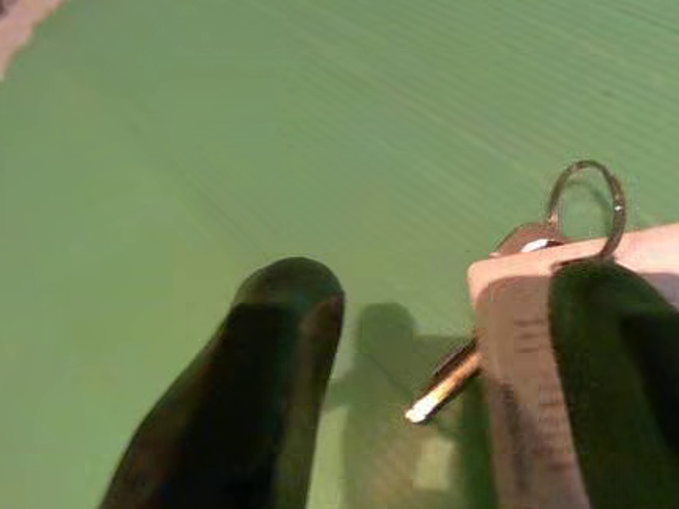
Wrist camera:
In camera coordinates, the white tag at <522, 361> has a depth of 118 mm.
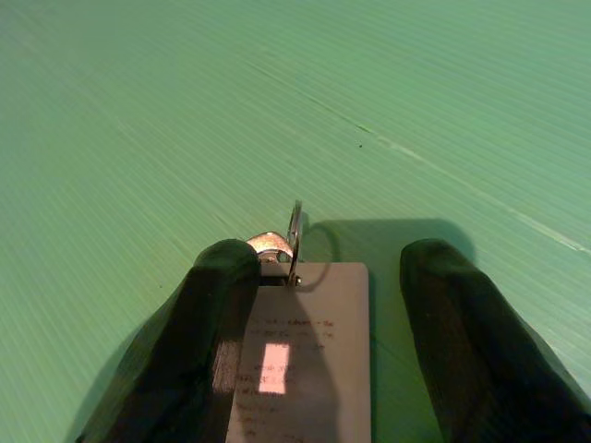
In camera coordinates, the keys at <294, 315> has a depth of 99 mm.
